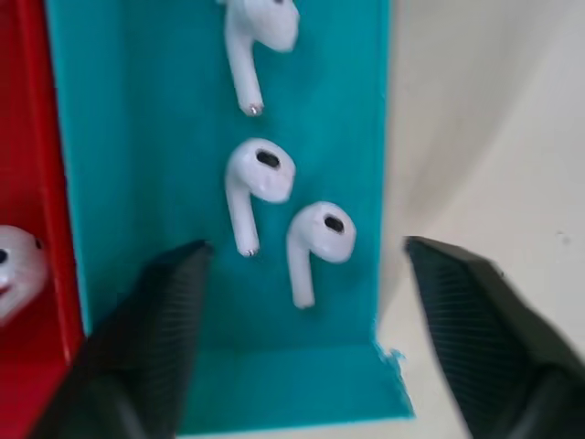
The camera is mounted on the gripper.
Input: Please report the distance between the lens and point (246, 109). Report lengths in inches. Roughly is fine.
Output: 4 inches
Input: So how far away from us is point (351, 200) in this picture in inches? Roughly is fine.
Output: 5 inches
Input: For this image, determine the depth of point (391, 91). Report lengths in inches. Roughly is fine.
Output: 4 inches
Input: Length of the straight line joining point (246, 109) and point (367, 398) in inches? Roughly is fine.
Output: 3 inches
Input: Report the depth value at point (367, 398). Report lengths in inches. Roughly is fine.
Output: 4 inches
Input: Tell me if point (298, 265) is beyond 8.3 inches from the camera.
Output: No
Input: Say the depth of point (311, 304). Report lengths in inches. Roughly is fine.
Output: 5 inches
